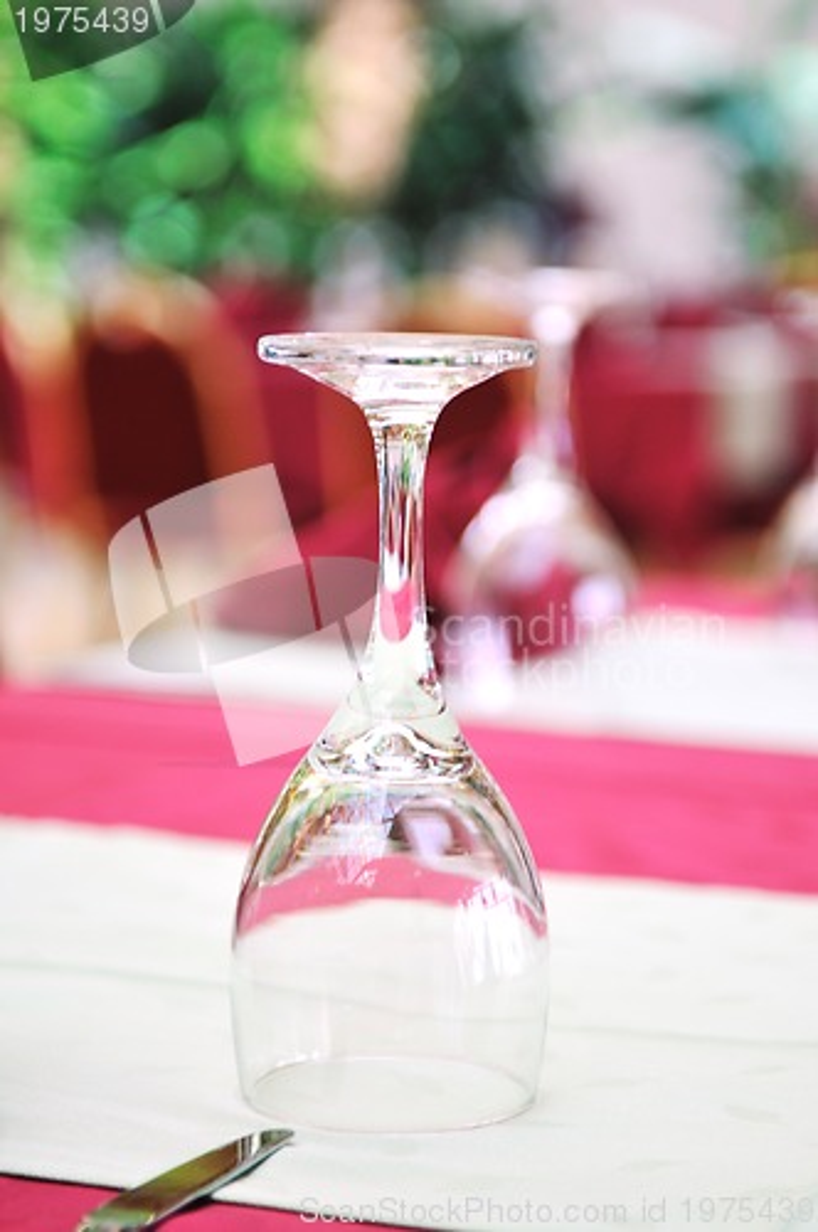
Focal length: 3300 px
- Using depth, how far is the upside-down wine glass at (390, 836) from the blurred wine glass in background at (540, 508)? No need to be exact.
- That's roughly 24 inches.
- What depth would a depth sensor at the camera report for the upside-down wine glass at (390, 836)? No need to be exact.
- The depth is 29 inches.
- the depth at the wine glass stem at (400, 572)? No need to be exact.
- 28 inches from the camera.
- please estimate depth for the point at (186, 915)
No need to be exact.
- The point at (186, 915) sits about 36 inches away.
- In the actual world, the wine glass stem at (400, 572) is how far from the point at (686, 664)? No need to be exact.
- Estimated: 27 inches.
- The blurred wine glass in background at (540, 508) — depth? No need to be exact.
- The camera is 52 inches from the blurred wine glass in background at (540, 508).
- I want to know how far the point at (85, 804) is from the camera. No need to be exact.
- It's roughly 42 inches from the lens.
